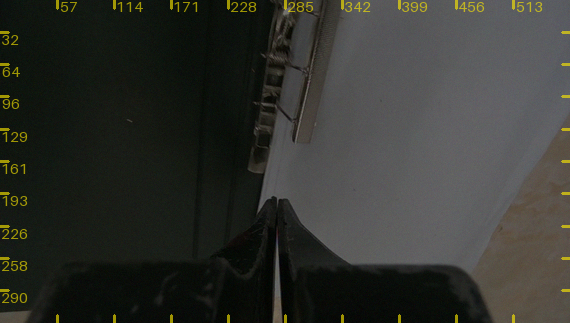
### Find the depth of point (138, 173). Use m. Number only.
0.156

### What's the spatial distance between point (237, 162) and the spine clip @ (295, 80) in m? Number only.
0.056

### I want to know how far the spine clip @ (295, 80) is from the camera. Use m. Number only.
0.153

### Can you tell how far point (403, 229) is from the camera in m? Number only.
0.229

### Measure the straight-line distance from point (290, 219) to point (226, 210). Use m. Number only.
0.080

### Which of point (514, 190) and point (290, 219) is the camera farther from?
point (514, 190)

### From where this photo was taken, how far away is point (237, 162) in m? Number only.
0.168

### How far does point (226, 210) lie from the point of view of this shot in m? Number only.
0.180

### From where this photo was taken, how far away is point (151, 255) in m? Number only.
0.182

